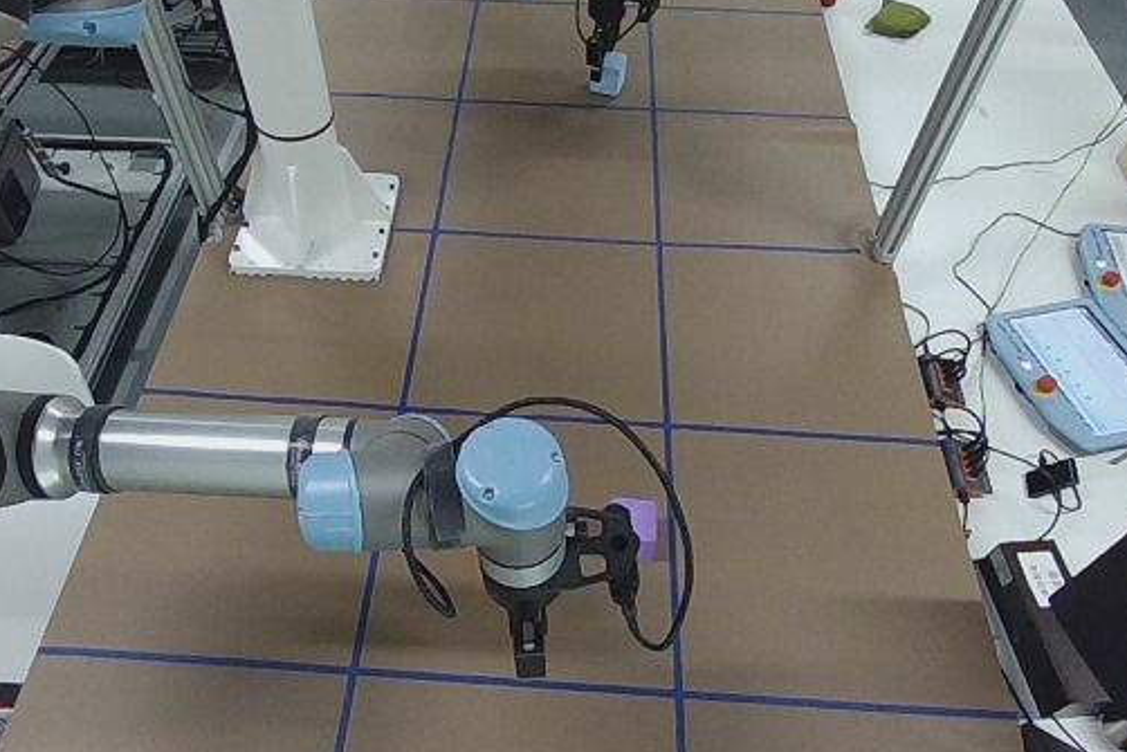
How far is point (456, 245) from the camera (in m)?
1.454
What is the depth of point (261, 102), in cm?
122.3
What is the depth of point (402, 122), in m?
1.655
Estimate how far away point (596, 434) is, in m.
1.223
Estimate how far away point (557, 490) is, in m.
0.570
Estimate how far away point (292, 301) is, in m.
1.371
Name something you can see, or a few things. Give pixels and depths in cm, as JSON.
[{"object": "green bean bag", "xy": [899, 19], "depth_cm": 203.6}]
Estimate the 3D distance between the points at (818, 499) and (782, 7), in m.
1.351
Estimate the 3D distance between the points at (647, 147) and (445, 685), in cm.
112.3
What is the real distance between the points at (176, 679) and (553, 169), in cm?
109.6
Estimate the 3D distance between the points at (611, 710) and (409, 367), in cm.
60.3
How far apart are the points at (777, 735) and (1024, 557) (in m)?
0.473
